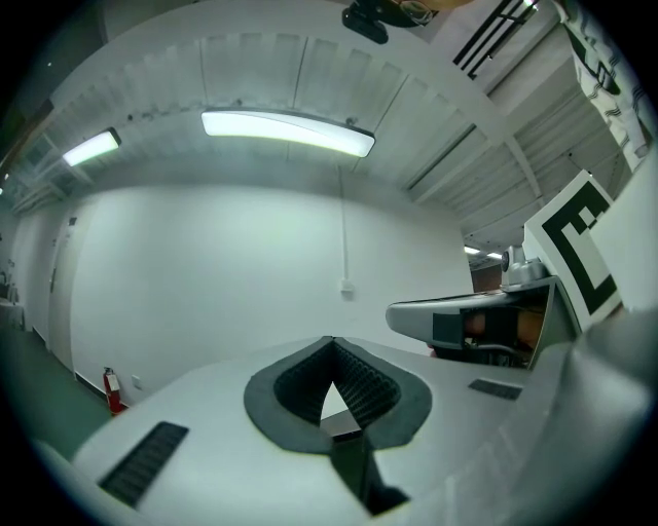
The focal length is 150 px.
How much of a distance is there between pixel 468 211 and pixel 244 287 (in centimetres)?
330.0

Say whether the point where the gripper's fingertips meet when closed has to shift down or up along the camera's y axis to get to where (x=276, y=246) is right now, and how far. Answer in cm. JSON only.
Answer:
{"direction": "up", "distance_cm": 17.2}

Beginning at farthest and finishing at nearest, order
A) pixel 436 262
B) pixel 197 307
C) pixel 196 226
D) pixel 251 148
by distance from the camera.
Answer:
pixel 436 262
pixel 251 148
pixel 196 226
pixel 197 307

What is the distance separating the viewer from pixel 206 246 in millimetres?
973

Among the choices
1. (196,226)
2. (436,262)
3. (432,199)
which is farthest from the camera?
(432,199)

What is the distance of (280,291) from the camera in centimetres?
105.5

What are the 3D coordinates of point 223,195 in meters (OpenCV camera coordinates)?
(-0.913, -0.564, 1.110)

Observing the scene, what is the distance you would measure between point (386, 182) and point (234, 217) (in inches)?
66.53

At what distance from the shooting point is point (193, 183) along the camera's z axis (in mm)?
1050

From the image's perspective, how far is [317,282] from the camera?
3.777 feet

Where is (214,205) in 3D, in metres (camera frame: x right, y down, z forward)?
(-0.960, -0.461, 1.063)

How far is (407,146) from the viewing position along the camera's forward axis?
1220 mm

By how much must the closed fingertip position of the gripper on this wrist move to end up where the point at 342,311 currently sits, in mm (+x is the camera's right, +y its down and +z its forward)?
(83, 329, 1035)

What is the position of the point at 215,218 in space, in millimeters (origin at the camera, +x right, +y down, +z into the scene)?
(-916, -345, 1043)

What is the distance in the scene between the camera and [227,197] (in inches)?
43.97

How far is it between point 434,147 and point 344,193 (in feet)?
3.440

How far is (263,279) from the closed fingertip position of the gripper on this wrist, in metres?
1.051

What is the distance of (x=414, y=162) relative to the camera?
1.395 m

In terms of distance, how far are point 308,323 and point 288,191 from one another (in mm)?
1118

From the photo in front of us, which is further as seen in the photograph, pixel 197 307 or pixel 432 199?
pixel 432 199

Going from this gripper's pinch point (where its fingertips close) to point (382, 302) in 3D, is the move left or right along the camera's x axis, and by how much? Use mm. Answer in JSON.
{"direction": "right", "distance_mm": 436}

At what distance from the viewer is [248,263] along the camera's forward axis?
3.409 feet

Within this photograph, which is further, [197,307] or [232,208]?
[232,208]

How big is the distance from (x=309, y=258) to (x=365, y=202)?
0.845 m

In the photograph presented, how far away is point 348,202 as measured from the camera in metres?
1.447

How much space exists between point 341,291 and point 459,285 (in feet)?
5.362

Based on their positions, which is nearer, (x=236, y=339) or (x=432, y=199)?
(x=236, y=339)
